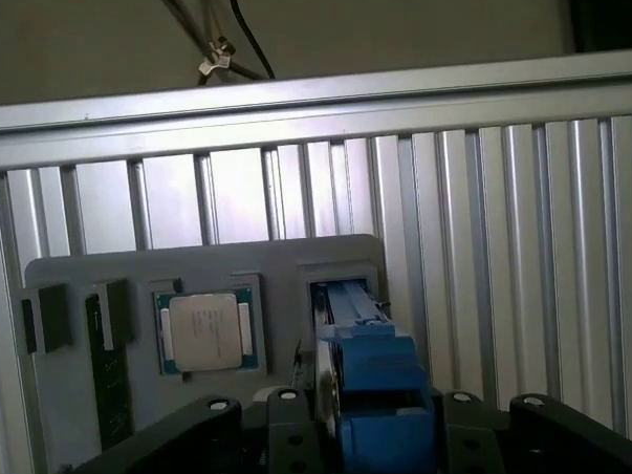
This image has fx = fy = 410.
the green memory stick at (108, 380) depth value (millimetres) = 221
camera range to the small square silver chip at (206, 330) (millimetres) = 223
the surface at (523, 2) camera depth (millimetres) = 920
3D distance between the green memory stick at (108, 380) and the disk at (367, 369) (millimetres) = 179
